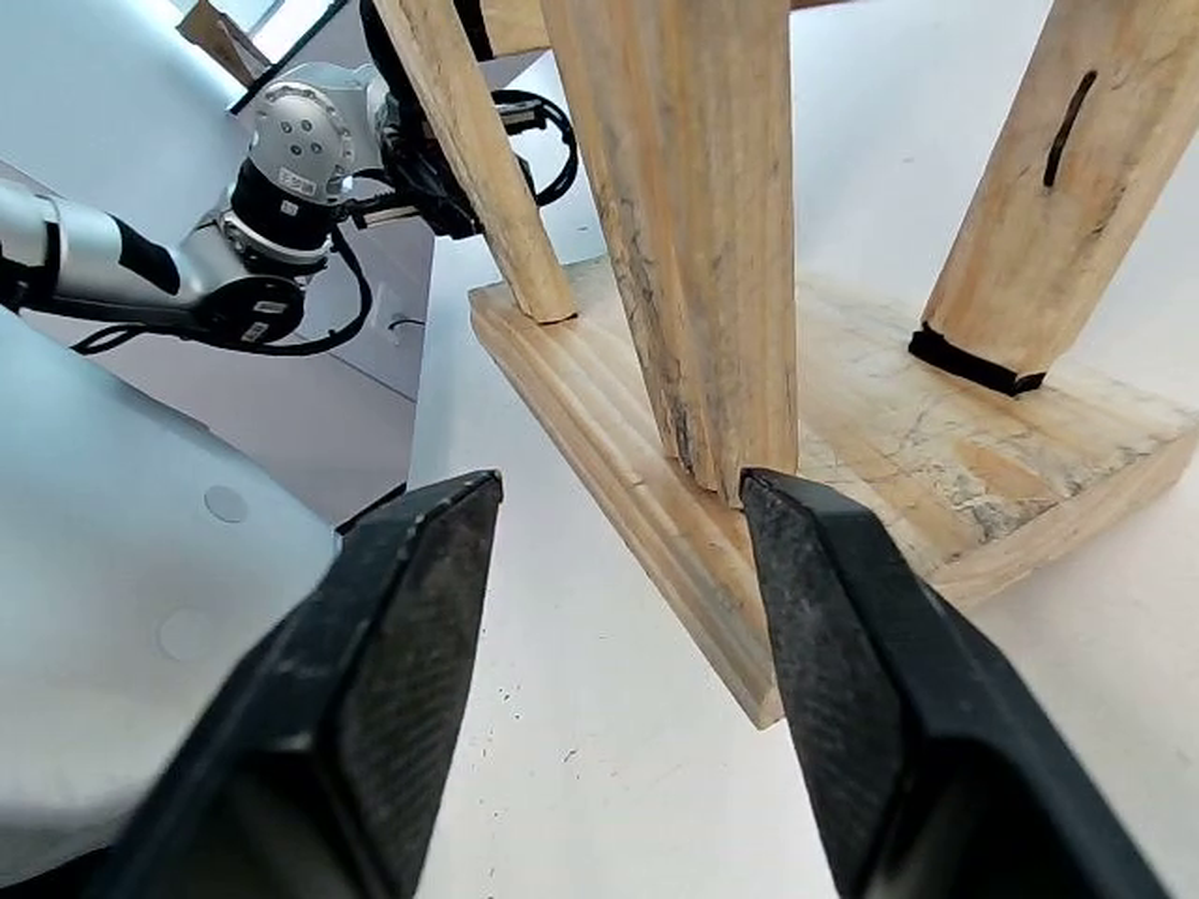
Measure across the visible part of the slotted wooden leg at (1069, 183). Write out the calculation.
True size ≈ 3.6 cm
Edges: (993, 151), (1145, 215)
Size in the image = √((1145 - 993)² + (215 - 151)²) = 165 px
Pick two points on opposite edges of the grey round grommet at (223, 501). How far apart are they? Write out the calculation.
True size ≈ 2.5 cm
Edges: (210, 488), (243, 521)
Size in the image = √((243 - 210)² + (521 - 488)²) = 47 px
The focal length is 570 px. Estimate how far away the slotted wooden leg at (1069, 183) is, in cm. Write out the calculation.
Distance from the camera = focal length × true size / size in the image = 570 × 3.6 / 165 = 12.4 cm
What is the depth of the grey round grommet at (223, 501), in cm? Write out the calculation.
Distance from the camera = focal length × true size / size in the image = 570 × 2.5 / 47 = 30.3 cm
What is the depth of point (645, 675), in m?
0.222
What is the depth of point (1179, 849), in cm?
12.0
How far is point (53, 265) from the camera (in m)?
0.319
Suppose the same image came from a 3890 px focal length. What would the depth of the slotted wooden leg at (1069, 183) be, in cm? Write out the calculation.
Distance from the camera = focal length × true size / size in the image = 3890 × 3.6 / 165 = 84.9 cm
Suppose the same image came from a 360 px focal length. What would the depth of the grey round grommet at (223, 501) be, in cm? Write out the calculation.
Distance from the camera = focal length × true size / size in the image = 360 × 2.5 / 47 = 19.1 cm
